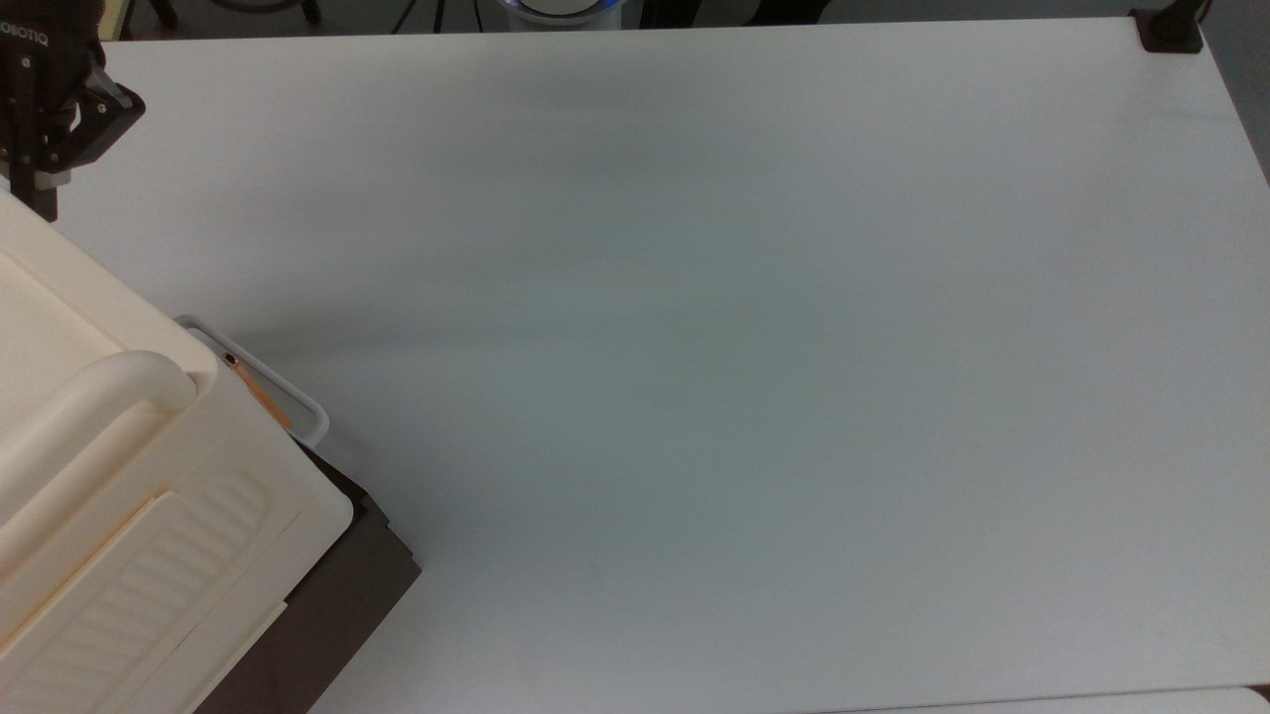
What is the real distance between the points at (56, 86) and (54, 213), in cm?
8.5
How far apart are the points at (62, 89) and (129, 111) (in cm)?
3.4
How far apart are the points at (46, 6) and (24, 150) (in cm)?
9.1
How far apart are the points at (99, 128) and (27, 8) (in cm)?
6.6
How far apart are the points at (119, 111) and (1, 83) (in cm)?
6.8
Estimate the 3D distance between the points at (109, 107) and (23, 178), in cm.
8.1
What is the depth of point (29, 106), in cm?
49.3
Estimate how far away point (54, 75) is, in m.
0.490
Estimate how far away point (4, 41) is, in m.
0.486
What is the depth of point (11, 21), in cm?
48.1
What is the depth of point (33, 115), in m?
0.495
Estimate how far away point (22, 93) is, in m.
0.491
